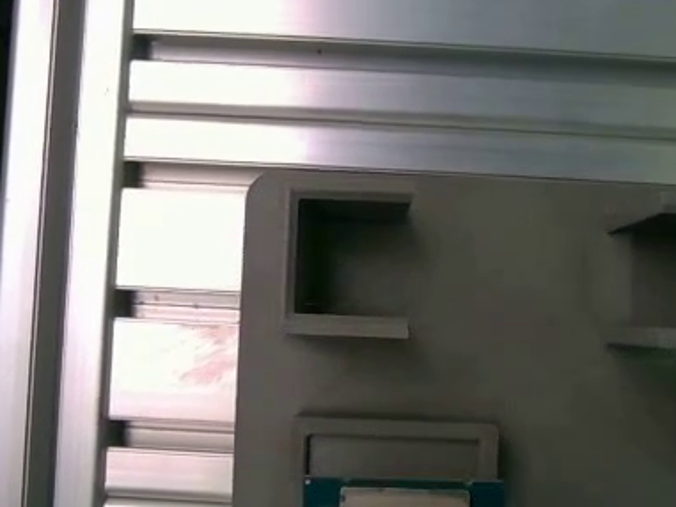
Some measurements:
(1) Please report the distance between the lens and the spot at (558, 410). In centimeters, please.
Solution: 20.3 cm
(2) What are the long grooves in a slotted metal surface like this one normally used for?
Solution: Bolting or clamping things down
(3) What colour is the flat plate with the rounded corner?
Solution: Grey
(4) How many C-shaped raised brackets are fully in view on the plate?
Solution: One
